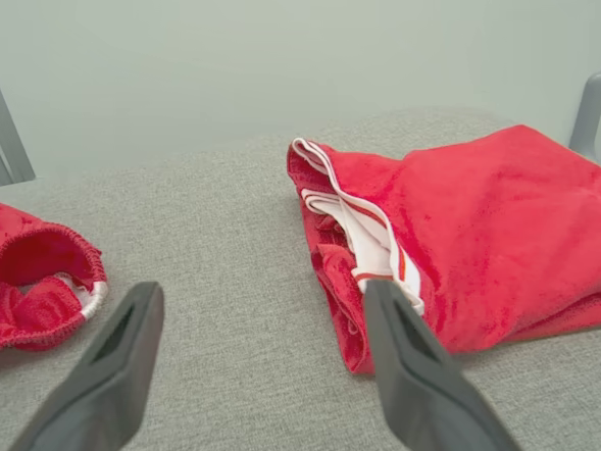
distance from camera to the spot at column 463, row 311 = 9.1 inches
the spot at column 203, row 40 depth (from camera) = 27.8 inches
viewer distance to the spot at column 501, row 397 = 9.1 inches
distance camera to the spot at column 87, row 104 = 27.6 inches
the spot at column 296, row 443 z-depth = 8.3 inches
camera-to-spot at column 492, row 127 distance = 19.2 inches
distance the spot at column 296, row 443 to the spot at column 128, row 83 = 24.6 inches
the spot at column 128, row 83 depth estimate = 27.7 inches
